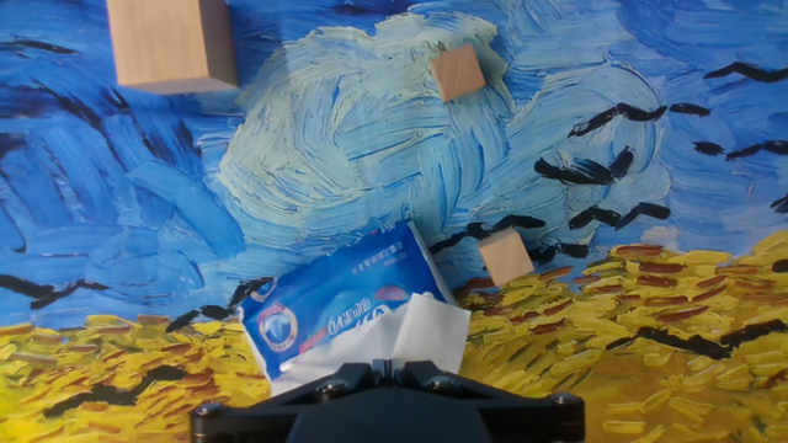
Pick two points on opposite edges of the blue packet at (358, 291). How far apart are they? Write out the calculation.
True size ≈ 13.8 cm
Opposite edges: (249, 338), (431, 261)
Apparent size = √((431 − 249)² + (338 − 261)²) = 198 px
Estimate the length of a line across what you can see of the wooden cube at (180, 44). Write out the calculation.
True size ≈ 7.6 cm
Opposite edges: (114, 48), (232, 41)
Apparent size = √((232 − 114)² + (48 − 41)²) = 118 px
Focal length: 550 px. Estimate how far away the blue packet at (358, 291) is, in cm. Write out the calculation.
Depth = focal length × true size ÷ apparent size = 550 × 13.8 ÷ 198 = 38.3 cm
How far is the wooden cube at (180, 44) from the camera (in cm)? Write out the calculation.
Depth = focal length × true size ÷ apparent size = 550 × 7.6 ÷ 118 = 35.4 cm
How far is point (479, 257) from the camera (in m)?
0.42
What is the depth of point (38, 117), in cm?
41.3
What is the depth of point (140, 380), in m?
0.43
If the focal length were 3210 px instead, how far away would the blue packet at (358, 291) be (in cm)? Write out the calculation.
Depth = focal length × true size ÷ apparent size = 3210 × 13.8 ÷ 198 = 223.7 cm
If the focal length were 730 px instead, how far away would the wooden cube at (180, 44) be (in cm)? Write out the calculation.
Depth = focal length × true size ÷ apparent size = 730 × 7.6 ÷ 118 = 47.0 cm
